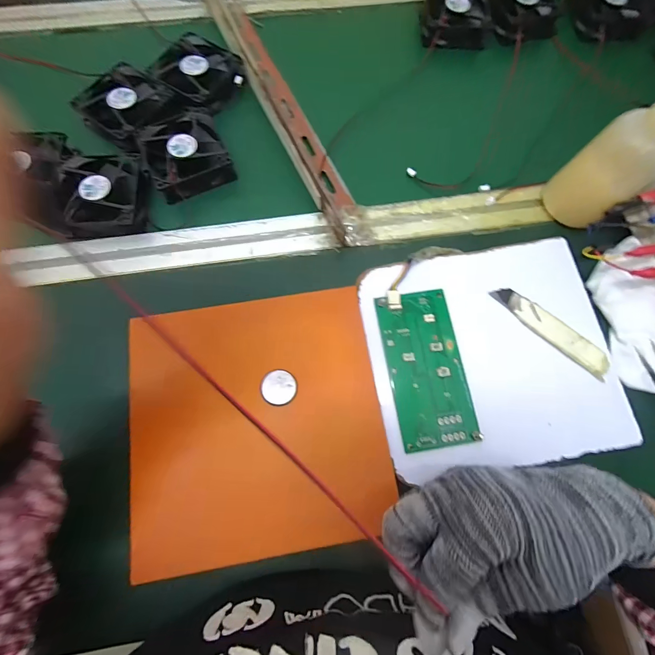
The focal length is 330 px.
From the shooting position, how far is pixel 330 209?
0.34 meters

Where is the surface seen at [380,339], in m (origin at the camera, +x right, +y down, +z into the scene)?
(0.047, 0.010, 0.296)

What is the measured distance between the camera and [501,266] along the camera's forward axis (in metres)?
0.31

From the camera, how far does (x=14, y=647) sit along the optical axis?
0.18 metres

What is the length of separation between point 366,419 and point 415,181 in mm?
260

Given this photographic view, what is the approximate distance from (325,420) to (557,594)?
16.6cm

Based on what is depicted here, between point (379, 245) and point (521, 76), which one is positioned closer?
point (379, 245)

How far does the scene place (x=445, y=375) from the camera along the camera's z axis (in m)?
0.28

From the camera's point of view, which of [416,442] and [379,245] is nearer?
[416,442]

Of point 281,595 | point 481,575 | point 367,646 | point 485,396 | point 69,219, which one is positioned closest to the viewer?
point 481,575

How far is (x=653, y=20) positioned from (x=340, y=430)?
644 mm

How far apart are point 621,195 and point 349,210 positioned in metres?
0.25

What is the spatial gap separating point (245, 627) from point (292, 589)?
0.04 m

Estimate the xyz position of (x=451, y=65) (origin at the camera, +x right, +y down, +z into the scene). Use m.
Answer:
(0.159, -0.337, 0.428)

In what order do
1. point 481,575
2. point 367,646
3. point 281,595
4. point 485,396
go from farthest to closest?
1. point 485,396
2. point 281,595
3. point 367,646
4. point 481,575

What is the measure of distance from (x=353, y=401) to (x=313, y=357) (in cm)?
5.0

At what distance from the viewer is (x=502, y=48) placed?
1.360 ft

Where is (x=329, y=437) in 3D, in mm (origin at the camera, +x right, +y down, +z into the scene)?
(2, 88, 267)

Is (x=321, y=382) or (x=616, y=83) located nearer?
(x=321, y=382)

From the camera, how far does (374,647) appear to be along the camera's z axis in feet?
0.63

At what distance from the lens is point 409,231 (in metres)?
0.35

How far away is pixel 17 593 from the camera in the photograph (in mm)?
206

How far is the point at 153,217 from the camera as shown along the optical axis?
0.34 meters
